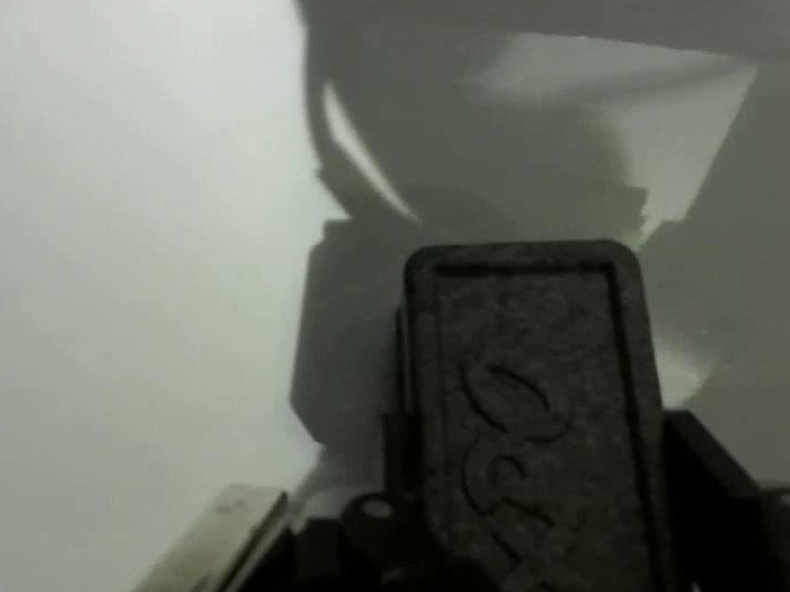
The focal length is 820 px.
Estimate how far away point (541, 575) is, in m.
0.137
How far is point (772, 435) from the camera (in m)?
0.183
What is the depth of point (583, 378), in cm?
15.0
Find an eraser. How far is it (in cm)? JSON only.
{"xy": [533, 346], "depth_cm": 15.2}
